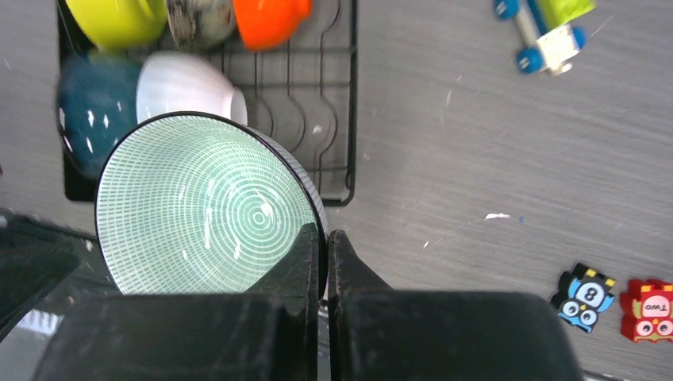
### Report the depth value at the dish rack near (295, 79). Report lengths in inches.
15.4

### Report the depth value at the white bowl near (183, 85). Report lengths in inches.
11.1

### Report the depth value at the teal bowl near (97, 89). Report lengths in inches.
10.7

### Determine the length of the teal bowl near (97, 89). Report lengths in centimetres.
10.7

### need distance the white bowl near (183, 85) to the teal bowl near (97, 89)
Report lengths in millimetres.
66

